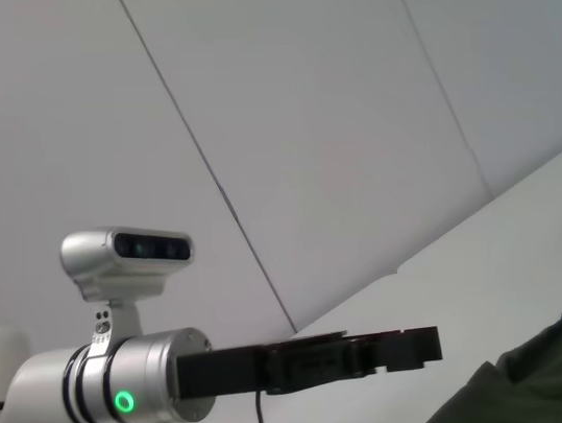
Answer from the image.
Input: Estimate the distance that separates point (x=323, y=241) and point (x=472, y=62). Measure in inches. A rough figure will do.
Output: 15 in.
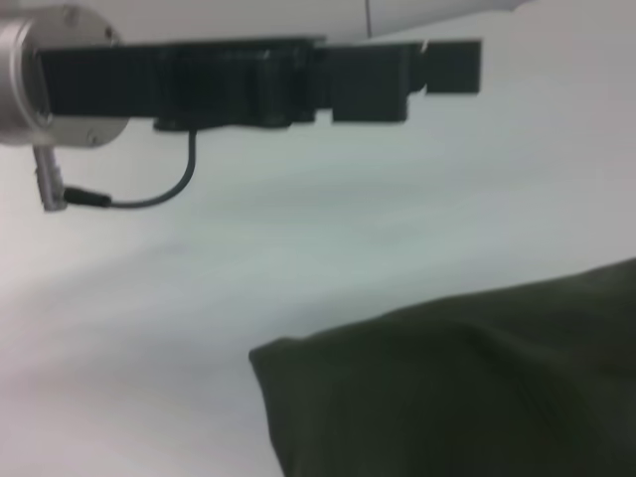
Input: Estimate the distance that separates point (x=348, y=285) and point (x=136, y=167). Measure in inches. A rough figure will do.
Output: 10 in.
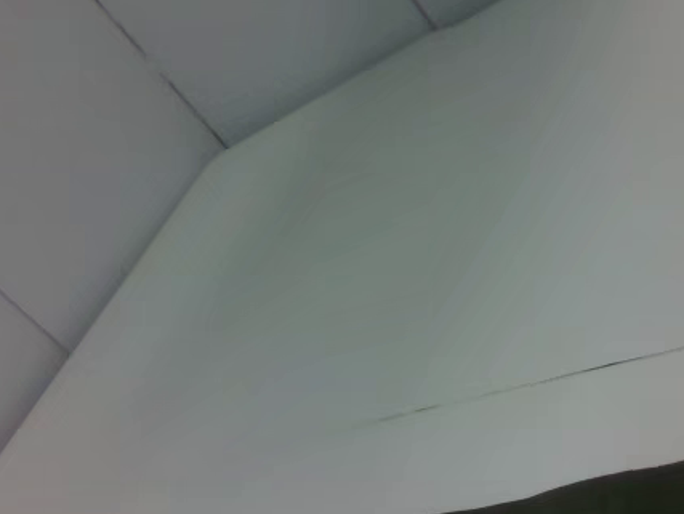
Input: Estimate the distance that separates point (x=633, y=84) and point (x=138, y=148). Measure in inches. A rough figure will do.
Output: 29 in.
